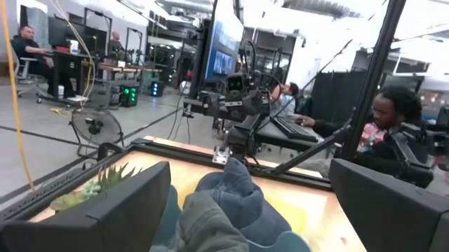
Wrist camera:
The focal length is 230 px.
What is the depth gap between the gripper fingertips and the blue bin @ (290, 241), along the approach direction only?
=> ~15.0 centimeters
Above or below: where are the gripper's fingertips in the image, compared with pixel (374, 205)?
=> above
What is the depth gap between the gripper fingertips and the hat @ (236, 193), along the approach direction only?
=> ~27.5 centimeters
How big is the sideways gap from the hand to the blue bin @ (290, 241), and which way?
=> right: 8.1 centimeters
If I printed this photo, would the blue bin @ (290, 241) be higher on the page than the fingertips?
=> no
